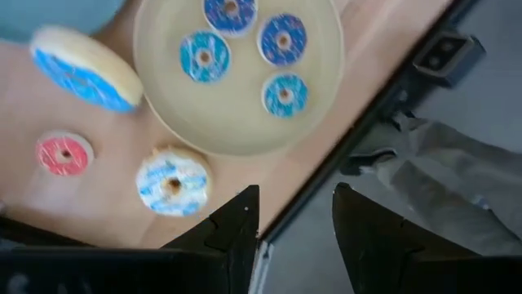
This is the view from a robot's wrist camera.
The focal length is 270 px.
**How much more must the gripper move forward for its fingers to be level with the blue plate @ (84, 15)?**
Estimated 15.9 centimetres.

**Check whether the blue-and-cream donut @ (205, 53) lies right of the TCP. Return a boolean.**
False

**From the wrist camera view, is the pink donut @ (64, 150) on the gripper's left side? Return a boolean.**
True

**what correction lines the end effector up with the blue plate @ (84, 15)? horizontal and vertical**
Translate 16.8 centimetres to the left and 8.8 centimetres up.

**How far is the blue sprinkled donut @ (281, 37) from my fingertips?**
18.8 centimetres in a straight line.

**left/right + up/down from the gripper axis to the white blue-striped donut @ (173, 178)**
In the gripper frame, pointing the fingers straight at the white blue-striped donut @ (173, 178) calls for a shift of 11.1 centimetres to the left and 7.4 centimetres down.

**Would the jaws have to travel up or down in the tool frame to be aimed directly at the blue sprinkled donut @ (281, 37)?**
For pointing at the blue sprinkled donut @ (281, 37), the required vertical shift in the gripper's own frame is up.

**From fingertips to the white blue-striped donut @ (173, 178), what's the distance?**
Distance is 21.3 centimetres.

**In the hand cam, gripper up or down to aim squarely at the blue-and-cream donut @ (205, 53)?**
Up, as the camera sees it.

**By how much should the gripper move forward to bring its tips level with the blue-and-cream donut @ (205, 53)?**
Around 16.4 centimetres forward.

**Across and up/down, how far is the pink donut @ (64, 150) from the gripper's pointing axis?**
The in-plane displacement from the gripper axis to the pink donut @ (64, 150) amounts to 21.5 centimetres to the left and 3.7 centimetres down.

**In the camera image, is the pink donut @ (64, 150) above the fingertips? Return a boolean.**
True.

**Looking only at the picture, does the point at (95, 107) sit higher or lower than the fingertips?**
In the picture, the point at (95, 107) appears higher than the fingertips.

